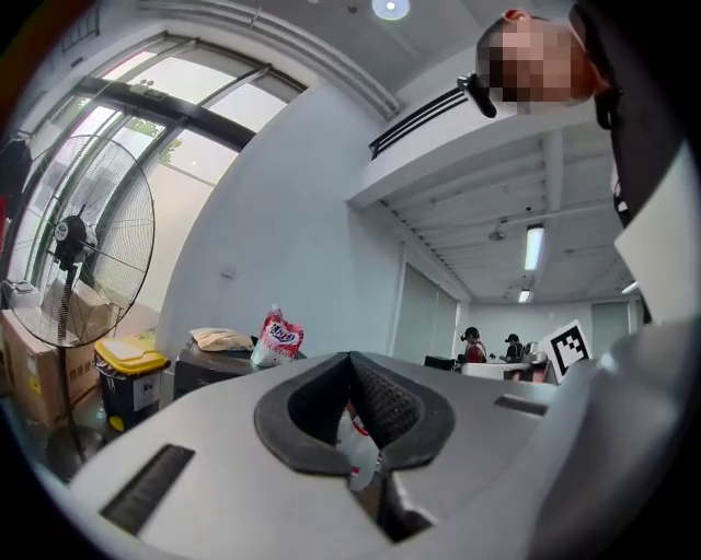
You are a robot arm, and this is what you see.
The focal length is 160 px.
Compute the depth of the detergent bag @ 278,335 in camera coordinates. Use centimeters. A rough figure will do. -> 65 centimeters
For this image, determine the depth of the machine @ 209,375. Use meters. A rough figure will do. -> 0.38 meters
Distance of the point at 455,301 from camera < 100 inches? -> no
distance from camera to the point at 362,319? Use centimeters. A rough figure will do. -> 182 centimeters
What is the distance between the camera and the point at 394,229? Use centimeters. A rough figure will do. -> 219 centimeters
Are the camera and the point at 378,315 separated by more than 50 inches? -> yes
